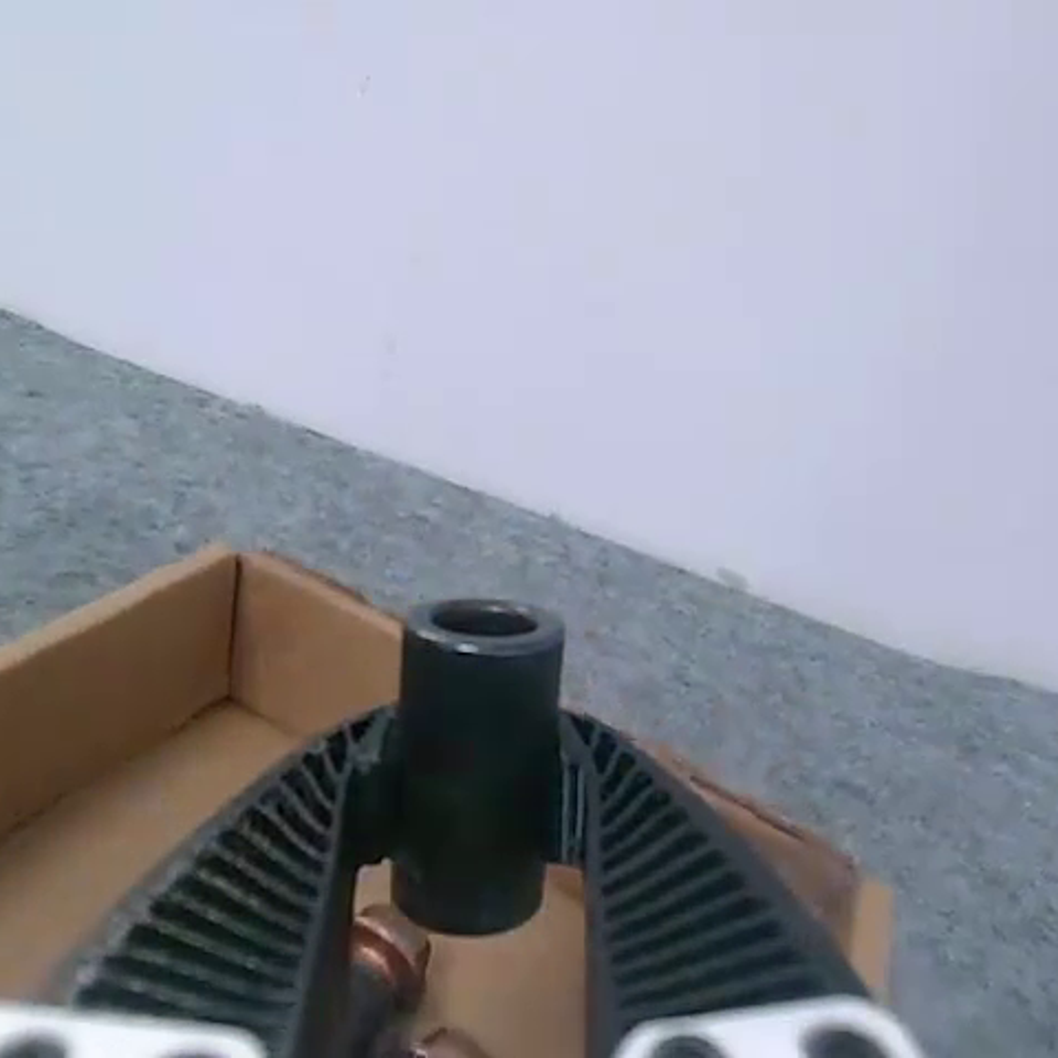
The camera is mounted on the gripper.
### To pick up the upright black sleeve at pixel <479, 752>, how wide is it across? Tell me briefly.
The upright black sleeve at pixel <479, 752> measures 1.9 centimeters across.

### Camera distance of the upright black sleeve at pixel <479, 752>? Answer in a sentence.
The upright black sleeve at pixel <479, 752> sits 11.1 centimeters from the camera.

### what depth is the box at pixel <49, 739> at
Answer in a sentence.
Relative to the camera, the box at pixel <49, 739> sits at a depth of 18.6 centimeters.

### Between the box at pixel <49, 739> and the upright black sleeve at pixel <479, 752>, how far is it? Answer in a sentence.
Going straight from the upright black sleeve at pixel <479, 752> to the box at pixel <49, 739> covers 11.4 centimeters.

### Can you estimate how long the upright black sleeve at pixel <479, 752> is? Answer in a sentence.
From one end to the other, the upright black sleeve at pixel <479, 752> is roughly 3.8 centimeters.

